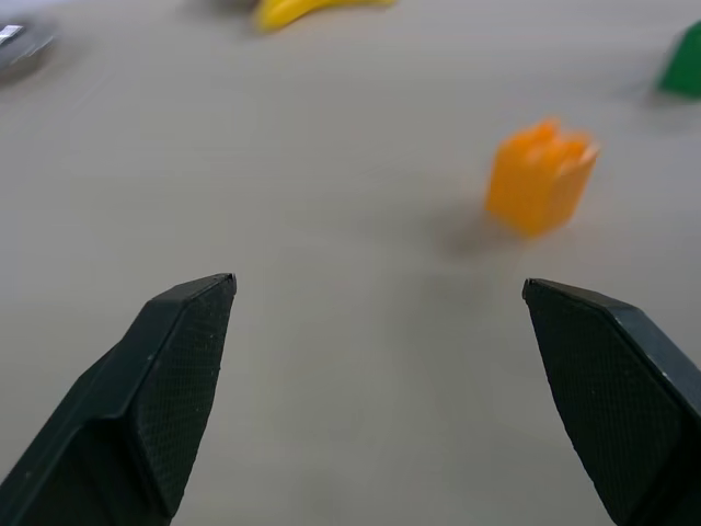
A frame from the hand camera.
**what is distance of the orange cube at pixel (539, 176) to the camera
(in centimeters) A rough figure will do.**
The camera is separated from the orange cube at pixel (539, 176) by 19cm.

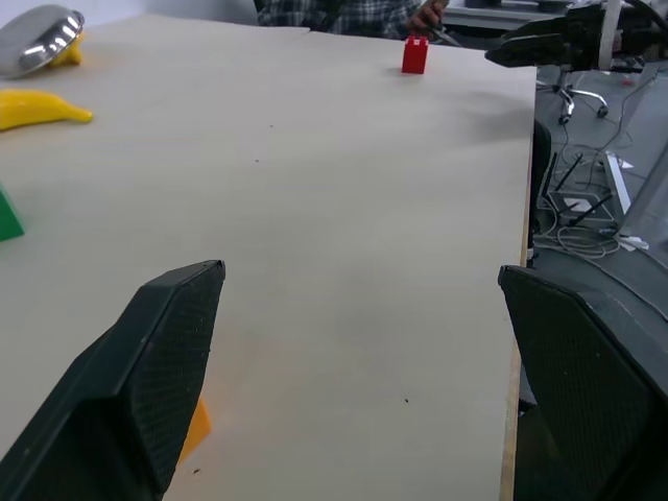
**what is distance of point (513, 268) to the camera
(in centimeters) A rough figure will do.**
The camera is separated from point (513, 268) by 10cm.

